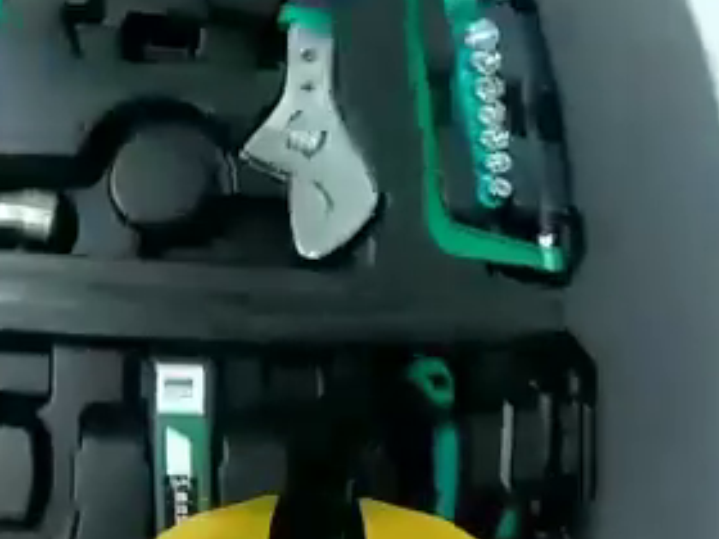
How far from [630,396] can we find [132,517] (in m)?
0.25

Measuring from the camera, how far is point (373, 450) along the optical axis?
0.647 feet

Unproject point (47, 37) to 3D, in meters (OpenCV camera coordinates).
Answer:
(-0.121, -0.090, 0.172)

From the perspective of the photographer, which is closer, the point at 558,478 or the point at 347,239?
the point at 347,239

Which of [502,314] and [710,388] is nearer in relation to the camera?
[502,314]

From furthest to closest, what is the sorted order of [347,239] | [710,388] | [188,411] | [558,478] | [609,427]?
[710,388], [609,427], [558,478], [347,239], [188,411]

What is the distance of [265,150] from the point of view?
0.20 metres

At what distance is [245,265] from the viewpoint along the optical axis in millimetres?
188

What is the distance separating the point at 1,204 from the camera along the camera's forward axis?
0.522 feet

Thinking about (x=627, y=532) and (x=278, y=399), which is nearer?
(x=278, y=399)

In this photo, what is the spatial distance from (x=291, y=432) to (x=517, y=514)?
113mm

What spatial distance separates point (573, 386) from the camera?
241 mm

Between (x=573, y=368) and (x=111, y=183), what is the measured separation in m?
0.21

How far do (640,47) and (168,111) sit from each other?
13.69 inches

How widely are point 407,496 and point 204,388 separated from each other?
0.291ft

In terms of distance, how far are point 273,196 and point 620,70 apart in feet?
0.89

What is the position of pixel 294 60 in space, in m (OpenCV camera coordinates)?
(-0.026, -0.087, 0.212)

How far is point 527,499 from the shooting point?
222 millimetres

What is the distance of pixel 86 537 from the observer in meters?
0.15

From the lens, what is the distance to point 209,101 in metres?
0.19

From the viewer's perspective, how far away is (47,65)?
17.1 cm

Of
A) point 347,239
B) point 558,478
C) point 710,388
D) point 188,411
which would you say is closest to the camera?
point 188,411

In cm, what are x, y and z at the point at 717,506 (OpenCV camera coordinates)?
(26.7, 17.6, 30.9)
